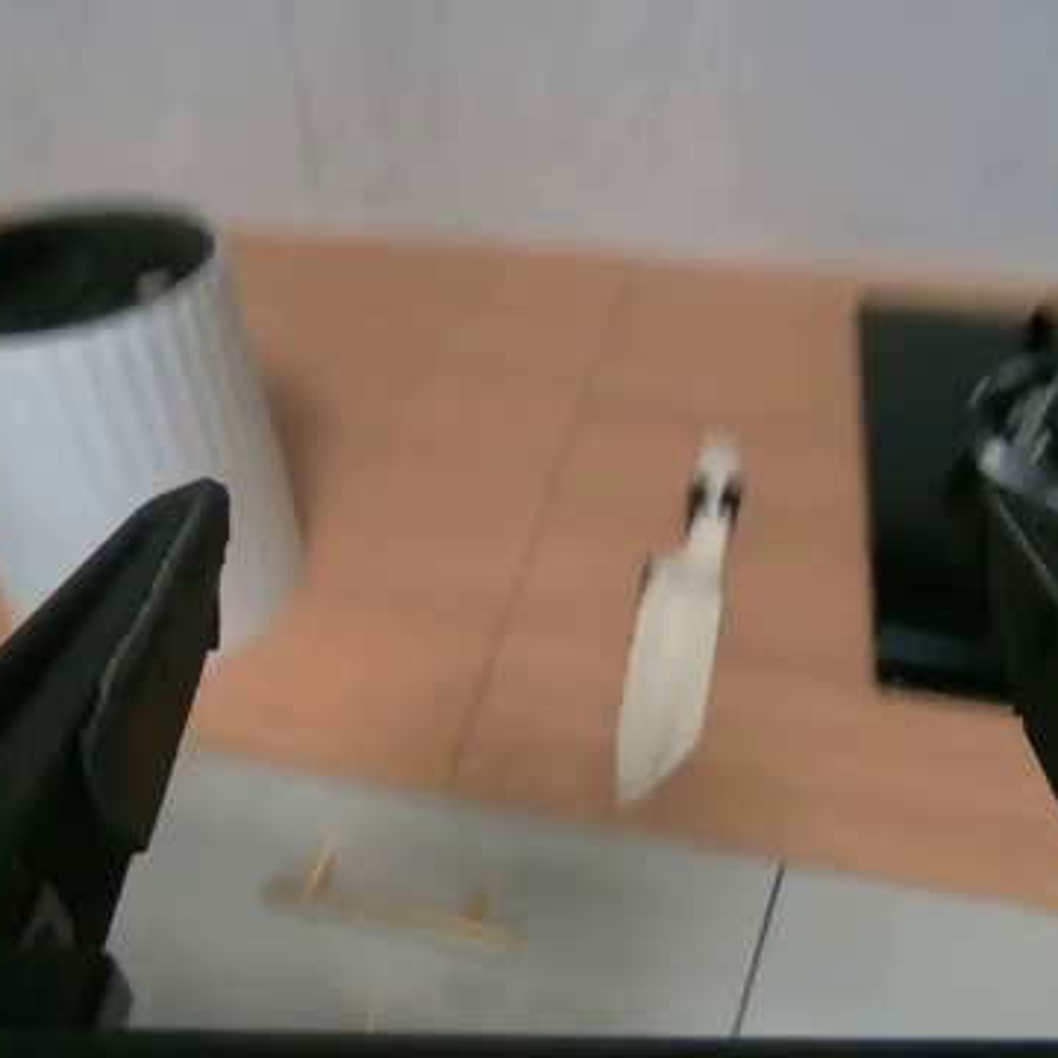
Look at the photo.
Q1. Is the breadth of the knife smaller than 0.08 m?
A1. Yes.

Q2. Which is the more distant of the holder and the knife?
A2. knife

